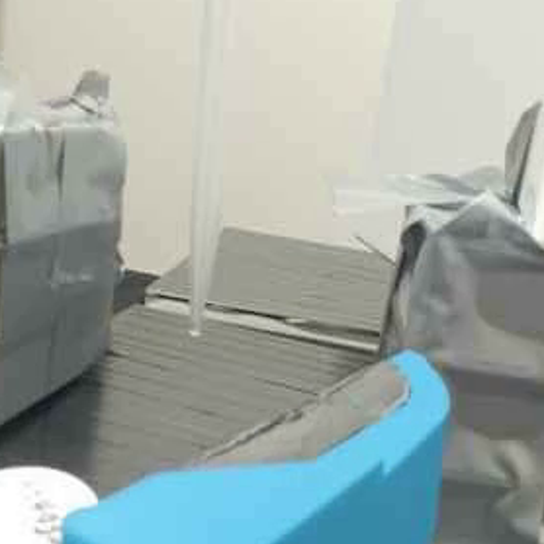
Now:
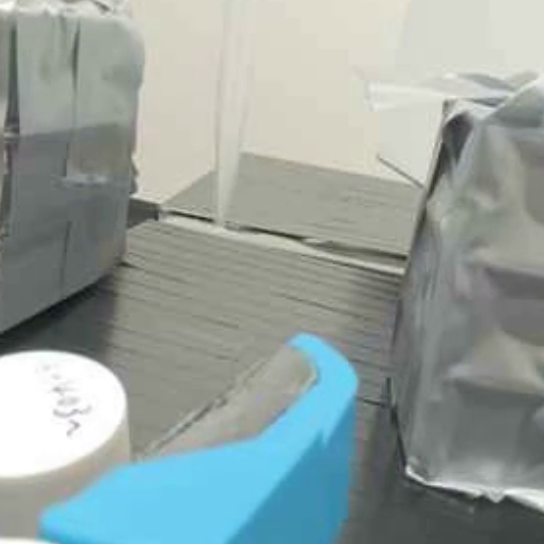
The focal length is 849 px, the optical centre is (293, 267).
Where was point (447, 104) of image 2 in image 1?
[408, 209]
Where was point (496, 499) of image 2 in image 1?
out of view
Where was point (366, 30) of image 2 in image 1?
[348, 103]
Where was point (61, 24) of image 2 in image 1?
[47, 139]
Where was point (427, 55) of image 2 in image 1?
[398, 142]
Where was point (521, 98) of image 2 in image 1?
[467, 214]
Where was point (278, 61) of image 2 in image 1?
[264, 134]
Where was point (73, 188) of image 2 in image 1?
[59, 288]
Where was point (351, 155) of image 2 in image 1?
[336, 223]
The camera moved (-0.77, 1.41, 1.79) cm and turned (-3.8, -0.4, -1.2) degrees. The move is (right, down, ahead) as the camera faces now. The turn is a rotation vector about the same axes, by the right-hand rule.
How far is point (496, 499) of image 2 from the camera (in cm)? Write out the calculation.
In image 1: out of view, so can't triangulate
Estimated depth ≈ 25.9 cm
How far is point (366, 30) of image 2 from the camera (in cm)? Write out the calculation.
In image 1: (348, 103)
Lens distortion: small
Without the rotation = (348, 103) rotated by (3.8, 0.4, 1.2) degrees = (359, 45)
Parallax in y = 45 - 30 = 15 px
Pixels from centre = 45 - 267 = -222 px
Depth = (focal length * move down - pixels from centre * move ahead) / parallax = (849 * 1.41 - (-222) * 1.79) / 15 = (1197.09 - (-397.38)) / 15 = 1594.47 / 15 = 106.3 cm
